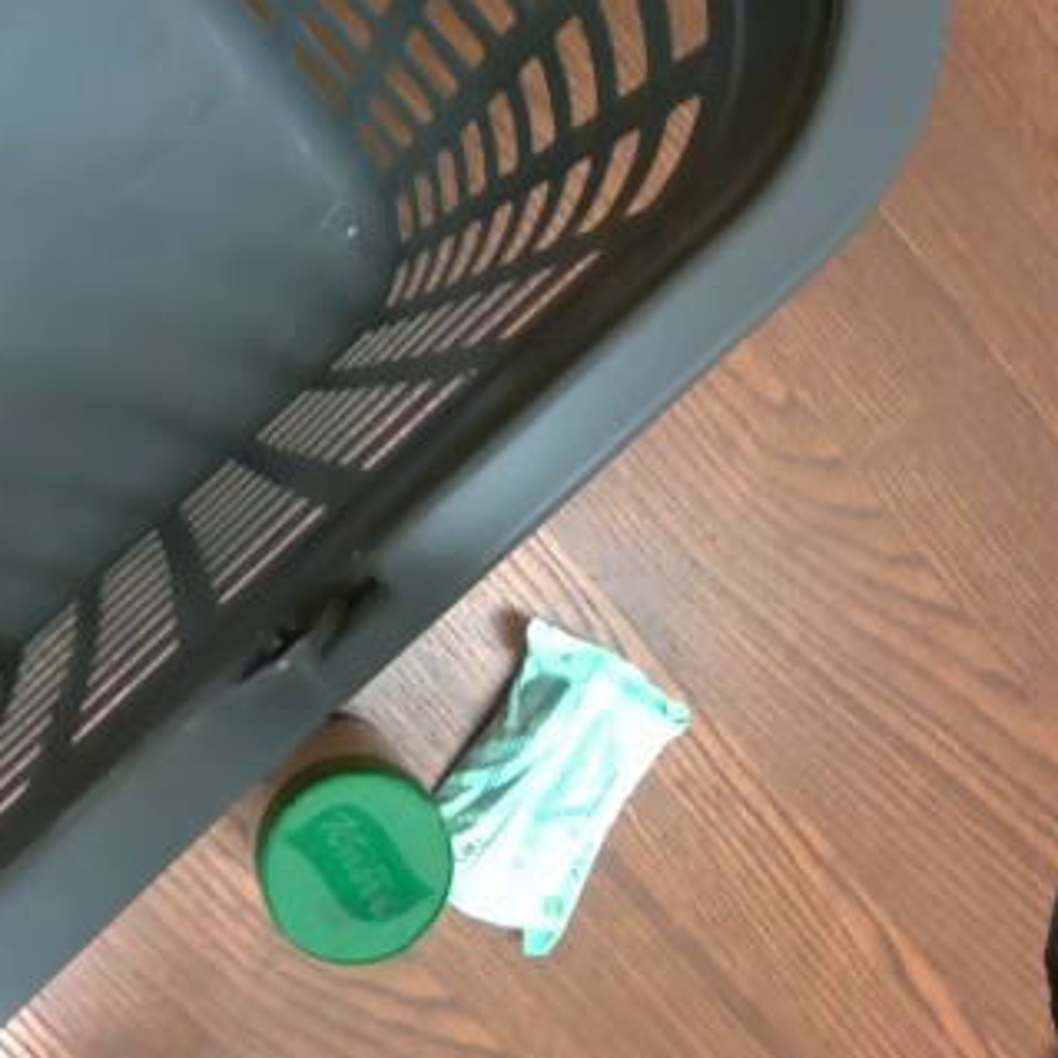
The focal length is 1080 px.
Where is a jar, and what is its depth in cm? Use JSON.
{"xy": [349, 863], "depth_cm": 36.1}
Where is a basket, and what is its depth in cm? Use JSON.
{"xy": [671, 346], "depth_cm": 16.8}
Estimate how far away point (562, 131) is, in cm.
27.5
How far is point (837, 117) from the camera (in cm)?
17.2
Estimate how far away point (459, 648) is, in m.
0.451
